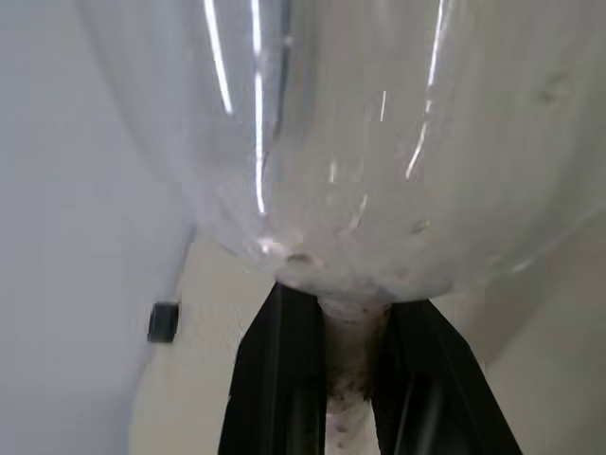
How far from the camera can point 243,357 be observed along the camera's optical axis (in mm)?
60

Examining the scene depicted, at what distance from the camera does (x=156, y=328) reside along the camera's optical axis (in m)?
0.58

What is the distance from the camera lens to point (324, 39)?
12.0 cm

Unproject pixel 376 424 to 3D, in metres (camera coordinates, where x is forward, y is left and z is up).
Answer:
(0.070, -0.015, -0.037)

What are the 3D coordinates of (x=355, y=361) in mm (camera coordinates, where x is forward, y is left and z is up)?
(68, -10, -24)

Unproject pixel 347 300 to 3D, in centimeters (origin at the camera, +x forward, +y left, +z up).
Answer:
(6.5, -0.8, -1.2)

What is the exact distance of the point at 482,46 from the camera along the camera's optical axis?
11.7 cm

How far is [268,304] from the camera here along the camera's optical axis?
0.07m

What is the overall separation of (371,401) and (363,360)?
11 mm

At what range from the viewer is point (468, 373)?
6.1 centimetres

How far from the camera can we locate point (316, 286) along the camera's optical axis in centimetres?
6.7

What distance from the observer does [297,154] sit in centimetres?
8.1

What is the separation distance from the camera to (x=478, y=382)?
0.06 metres

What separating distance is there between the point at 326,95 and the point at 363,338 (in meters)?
0.07

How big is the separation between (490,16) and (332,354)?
117 millimetres
